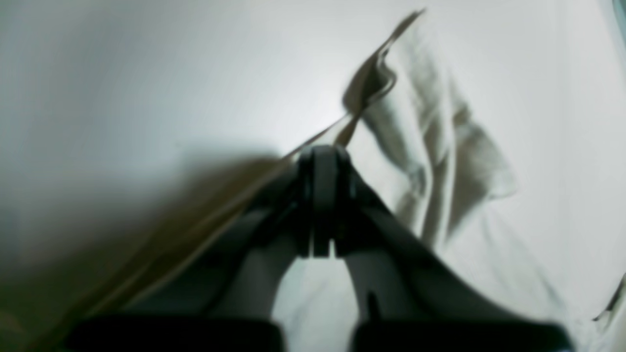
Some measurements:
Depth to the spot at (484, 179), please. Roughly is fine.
Depth: 20 cm.
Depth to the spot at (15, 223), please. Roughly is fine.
Depth: 10 cm.
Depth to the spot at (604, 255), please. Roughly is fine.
Depth: 30 cm.
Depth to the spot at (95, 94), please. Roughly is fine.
Depth: 11 cm.
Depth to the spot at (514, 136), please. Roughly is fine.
Depth: 22 cm.
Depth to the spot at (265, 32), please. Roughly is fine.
Depth: 14 cm.
